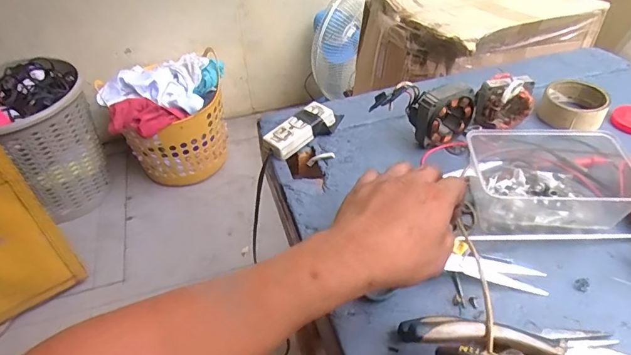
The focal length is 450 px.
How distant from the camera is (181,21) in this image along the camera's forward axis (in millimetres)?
1608

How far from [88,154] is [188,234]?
1.382 ft

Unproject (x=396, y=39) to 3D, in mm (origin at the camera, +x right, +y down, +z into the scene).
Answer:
(167, -283, 918)

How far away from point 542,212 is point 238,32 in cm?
141.0

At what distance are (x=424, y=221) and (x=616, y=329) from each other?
9.67 inches

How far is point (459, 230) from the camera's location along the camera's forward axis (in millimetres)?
493

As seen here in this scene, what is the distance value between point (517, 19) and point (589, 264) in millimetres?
535

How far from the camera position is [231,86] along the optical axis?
1758 millimetres

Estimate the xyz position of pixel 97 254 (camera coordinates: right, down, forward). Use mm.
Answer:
(-677, 240, 1388)

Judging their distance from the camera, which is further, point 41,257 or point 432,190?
point 41,257

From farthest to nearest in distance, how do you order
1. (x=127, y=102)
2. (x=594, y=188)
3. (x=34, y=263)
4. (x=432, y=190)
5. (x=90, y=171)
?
1. (x=90, y=171)
2. (x=127, y=102)
3. (x=34, y=263)
4. (x=594, y=188)
5. (x=432, y=190)

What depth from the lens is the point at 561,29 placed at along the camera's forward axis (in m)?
0.86

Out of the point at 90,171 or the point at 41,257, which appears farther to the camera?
the point at 90,171

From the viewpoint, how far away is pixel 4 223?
1.10m

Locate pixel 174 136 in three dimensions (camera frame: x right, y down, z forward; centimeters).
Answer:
(-44.0, -12.8, 139.8)

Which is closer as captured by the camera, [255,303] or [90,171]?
[255,303]

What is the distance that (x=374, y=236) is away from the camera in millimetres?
322

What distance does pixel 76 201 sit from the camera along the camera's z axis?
147.9 cm

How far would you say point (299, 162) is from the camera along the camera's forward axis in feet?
2.17

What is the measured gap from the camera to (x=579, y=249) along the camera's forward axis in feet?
1.61

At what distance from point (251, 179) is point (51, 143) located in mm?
600

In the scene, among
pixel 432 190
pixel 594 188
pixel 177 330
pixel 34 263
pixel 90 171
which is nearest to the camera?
pixel 177 330

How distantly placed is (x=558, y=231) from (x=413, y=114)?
0.23m
